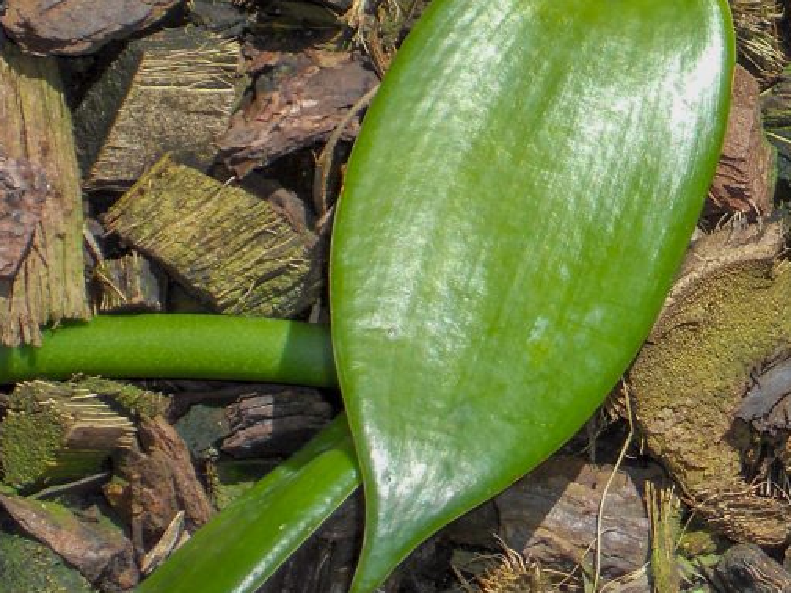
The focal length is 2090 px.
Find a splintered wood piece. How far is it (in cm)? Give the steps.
Location: (60, 220)
Endpoints: (22, 54), (38, 342)
Span in pixels = √((38 - 22)² + (342 - 54)²) = 288 px
Physical span ≈ 6.2 cm
Distance from the camera = focal length · physical span / span in pixels = 2090 · 6.2 / 288 = 45.0 cm
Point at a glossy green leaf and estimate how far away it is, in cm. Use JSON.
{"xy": [518, 214], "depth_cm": 42.6}
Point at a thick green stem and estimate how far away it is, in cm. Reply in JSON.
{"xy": [135, 350], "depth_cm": 44.8}
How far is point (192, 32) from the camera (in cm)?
46.2
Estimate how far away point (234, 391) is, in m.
0.46
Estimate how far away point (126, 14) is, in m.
0.45
